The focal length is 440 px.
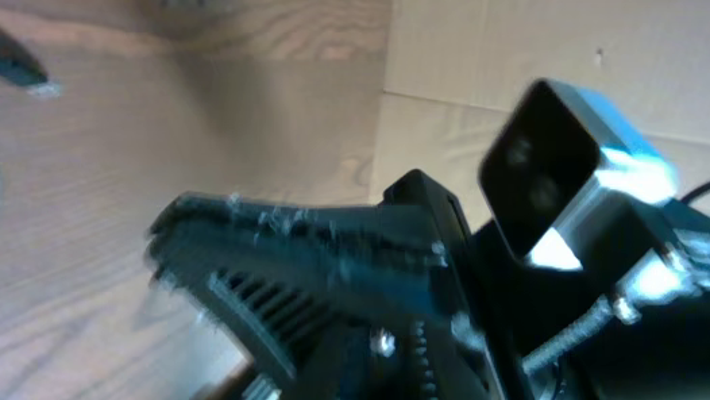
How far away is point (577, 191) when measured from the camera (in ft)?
0.338

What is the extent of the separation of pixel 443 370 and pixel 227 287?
6.4 cm

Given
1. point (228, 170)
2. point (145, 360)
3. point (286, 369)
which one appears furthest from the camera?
point (228, 170)

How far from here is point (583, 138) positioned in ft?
0.338

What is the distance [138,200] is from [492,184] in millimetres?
299

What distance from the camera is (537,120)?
0.393 ft

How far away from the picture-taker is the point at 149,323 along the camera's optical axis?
0.393 m

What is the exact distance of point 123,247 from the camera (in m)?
0.346

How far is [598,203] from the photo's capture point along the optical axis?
0.099 metres

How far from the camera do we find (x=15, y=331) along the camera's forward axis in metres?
0.285

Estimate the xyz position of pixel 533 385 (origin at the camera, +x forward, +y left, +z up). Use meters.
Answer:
(0.156, -0.065, -0.068)

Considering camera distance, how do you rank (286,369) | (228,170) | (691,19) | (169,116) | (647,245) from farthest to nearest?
(691,19), (228,170), (169,116), (286,369), (647,245)

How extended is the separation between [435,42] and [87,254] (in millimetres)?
655

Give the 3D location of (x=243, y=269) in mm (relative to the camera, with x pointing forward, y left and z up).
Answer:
(109, 27, -17)

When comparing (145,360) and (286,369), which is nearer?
(286,369)

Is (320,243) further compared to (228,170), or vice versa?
(228,170)

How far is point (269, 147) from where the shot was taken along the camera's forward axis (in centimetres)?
51.0

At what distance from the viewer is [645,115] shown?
688mm

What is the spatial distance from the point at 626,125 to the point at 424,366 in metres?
0.091

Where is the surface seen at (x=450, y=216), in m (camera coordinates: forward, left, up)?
(0.163, -0.036, -0.006)

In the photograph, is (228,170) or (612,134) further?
(228,170)

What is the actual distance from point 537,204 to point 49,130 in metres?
0.284

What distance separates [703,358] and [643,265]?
0.061 meters
